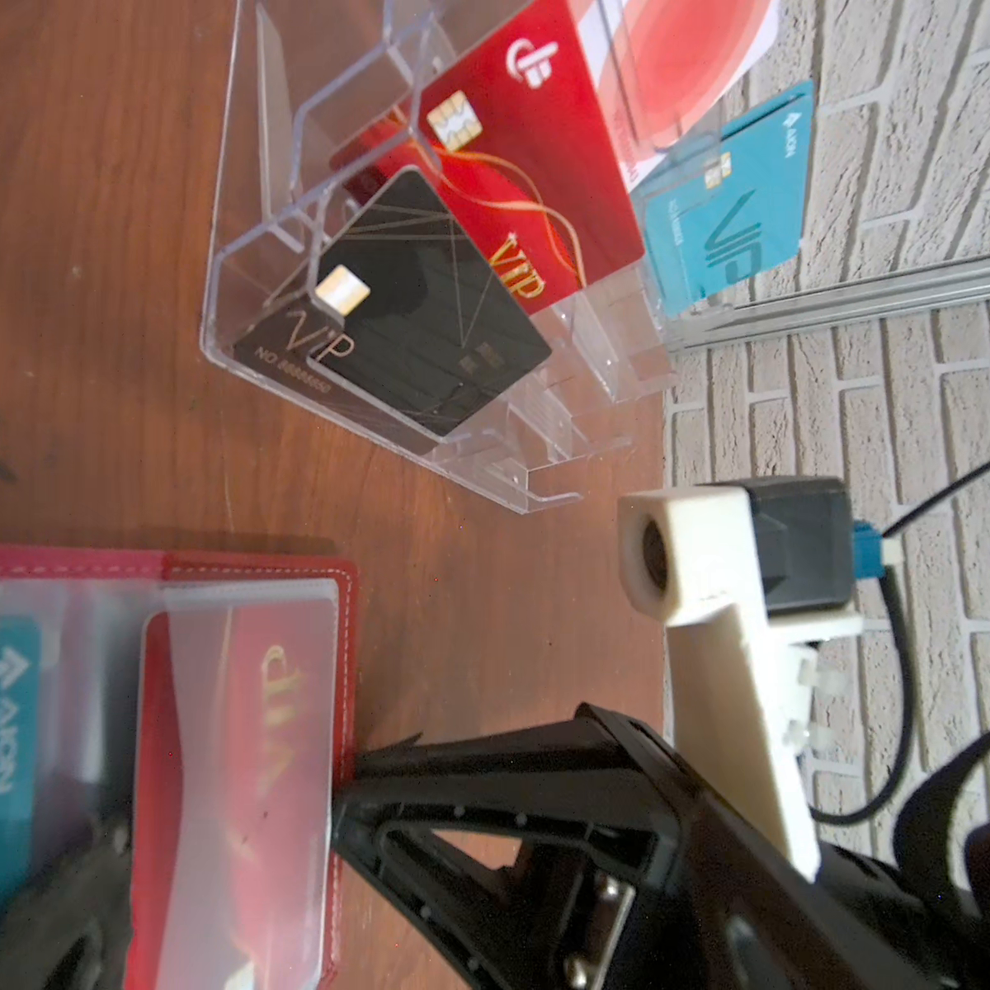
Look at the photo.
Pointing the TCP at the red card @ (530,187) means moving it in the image up.
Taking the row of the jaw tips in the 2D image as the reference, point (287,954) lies below it.
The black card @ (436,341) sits 4 inches from the gripper's fingertips.
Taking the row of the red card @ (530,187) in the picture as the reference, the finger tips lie below it.
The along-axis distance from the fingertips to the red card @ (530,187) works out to 4 inches.
